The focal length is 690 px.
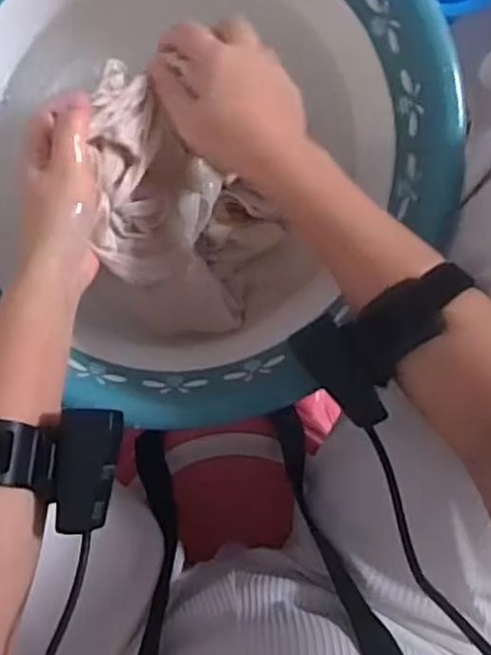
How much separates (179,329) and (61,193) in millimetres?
178

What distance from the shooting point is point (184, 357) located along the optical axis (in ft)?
1.772

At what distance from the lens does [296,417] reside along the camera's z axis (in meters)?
0.601

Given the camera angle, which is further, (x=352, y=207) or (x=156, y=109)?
(x=156, y=109)

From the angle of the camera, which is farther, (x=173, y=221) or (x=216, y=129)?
(x=173, y=221)

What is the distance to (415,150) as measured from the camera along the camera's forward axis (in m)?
0.477

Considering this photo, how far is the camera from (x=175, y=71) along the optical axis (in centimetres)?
45.0

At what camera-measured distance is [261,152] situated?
1.356 feet

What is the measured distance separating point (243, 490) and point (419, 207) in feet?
0.927

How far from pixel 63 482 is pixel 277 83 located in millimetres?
279

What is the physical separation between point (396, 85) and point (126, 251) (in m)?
0.221

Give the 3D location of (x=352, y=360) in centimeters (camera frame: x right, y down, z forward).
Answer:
(6.2, 1.9, 41.0)

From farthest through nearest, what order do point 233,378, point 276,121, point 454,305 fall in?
point 233,378 → point 276,121 → point 454,305

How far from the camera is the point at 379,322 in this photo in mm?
397

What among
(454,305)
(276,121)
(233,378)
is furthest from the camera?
(233,378)

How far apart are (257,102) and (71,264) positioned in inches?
5.92

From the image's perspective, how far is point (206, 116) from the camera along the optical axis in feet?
1.392

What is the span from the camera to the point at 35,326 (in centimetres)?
39.7

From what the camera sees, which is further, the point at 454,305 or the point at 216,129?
the point at 216,129

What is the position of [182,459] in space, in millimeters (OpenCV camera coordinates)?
(-53, 109, 577)

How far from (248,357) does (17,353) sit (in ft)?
0.612

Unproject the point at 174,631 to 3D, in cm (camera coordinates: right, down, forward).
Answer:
(-4.5, 19.3, 44.3)

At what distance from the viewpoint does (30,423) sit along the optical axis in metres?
0.388
